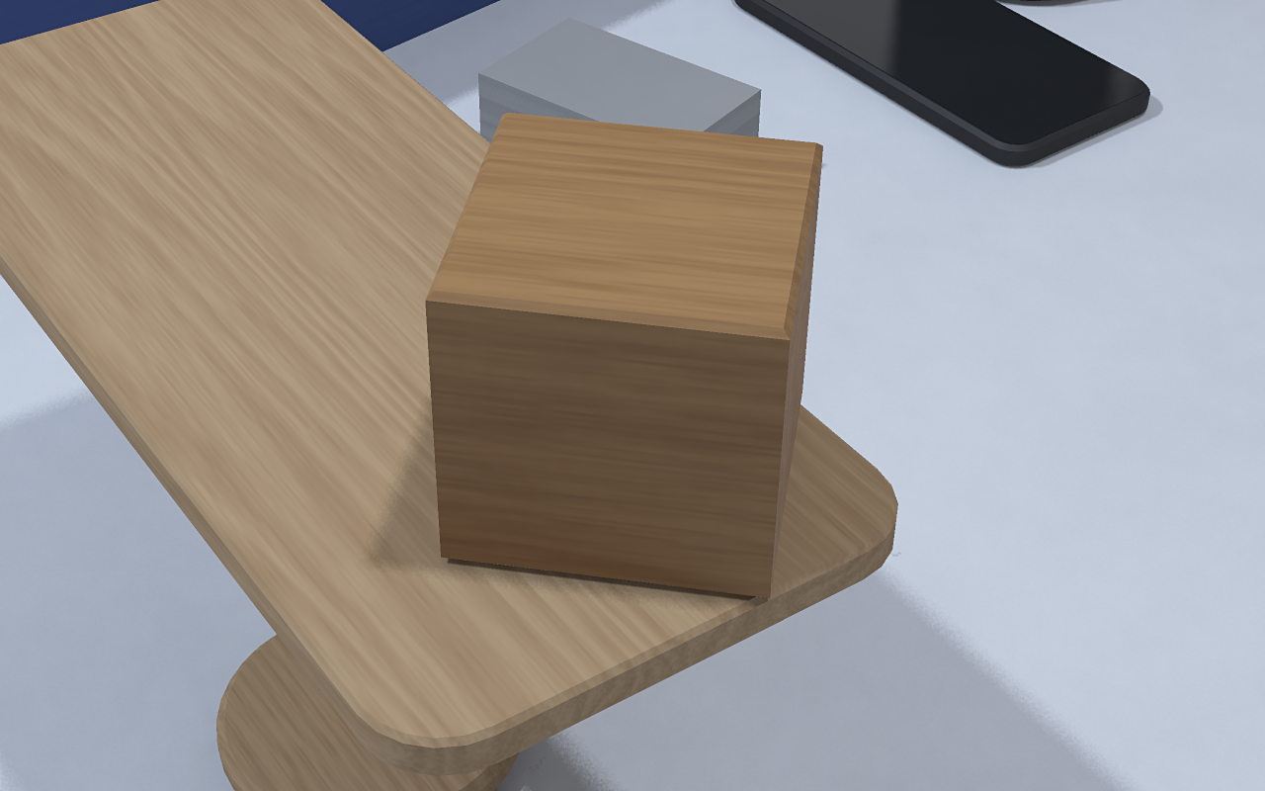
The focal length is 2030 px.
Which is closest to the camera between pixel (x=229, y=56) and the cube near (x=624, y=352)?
The cube near (x=624, y=352)
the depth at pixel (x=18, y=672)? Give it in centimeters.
About 47.1 centimetres
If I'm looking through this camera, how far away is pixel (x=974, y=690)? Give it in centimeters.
About 47.1 centimetres
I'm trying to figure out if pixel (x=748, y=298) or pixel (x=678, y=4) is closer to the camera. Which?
Pixel (x=748, y=298)
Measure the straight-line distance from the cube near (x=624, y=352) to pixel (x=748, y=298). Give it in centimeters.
About 1.9 centimetres
